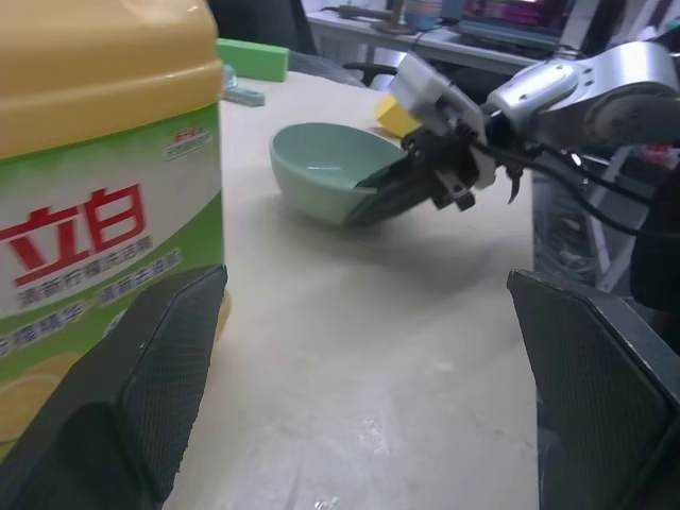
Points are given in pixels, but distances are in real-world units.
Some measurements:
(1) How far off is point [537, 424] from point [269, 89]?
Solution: Around 25.4 inches.
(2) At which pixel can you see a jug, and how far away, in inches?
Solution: [95, 160], 4.7 inches
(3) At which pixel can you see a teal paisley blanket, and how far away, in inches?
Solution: No teal paisley blanket in view, so I can't say.
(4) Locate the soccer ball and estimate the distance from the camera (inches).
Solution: I'd need a view that shows the soccer ball, and this one doesn't.
